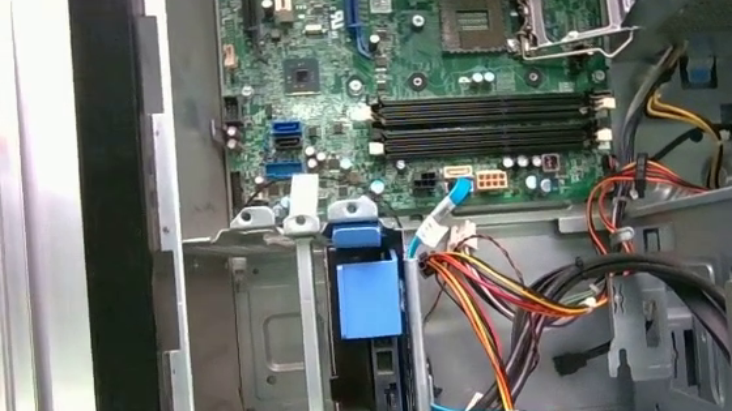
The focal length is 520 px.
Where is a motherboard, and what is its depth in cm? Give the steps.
Location: (375, 76)
Endpoints: (224, 75), (607, 75)
Size in pixels = 607 − 224 = 383 px
Real size ≈ 24.3 cm
Depth = focal length × real size ÷ size in pixels = 520 × 24.3 ÷ 383 = 33.0 cm
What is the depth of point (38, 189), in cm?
32.2
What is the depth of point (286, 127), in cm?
31.2
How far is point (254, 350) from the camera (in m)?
0.327
